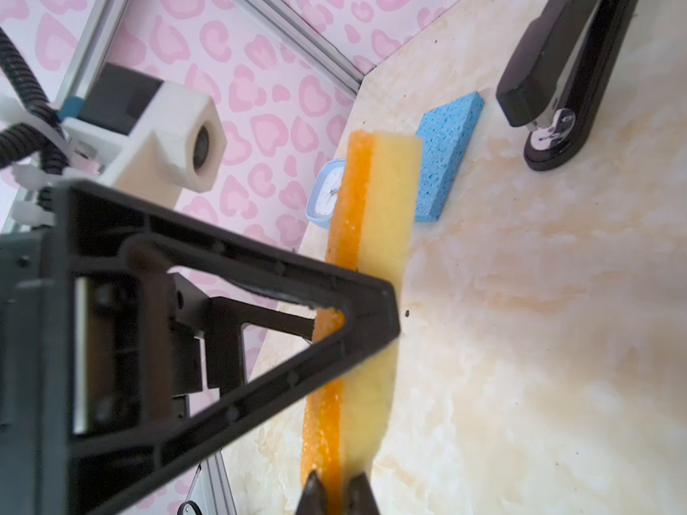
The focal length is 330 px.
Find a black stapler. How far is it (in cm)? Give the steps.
Location: (553, 81)
Edge pixels: (511, 57), (604, 91)
Span in the image = sqrt((604 - 511)**2 + (91 - 57)**2) = 99 px
Physical span ~ 6.8 cm
Depth = focal length * physical span / span in the image = 330 * 6.8 / 99 = 22.7 cm
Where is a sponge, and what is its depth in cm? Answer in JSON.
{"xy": [448, 125], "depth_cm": 33.2}
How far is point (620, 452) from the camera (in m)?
0.157
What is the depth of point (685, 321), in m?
0.153
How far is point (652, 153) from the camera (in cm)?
18.7
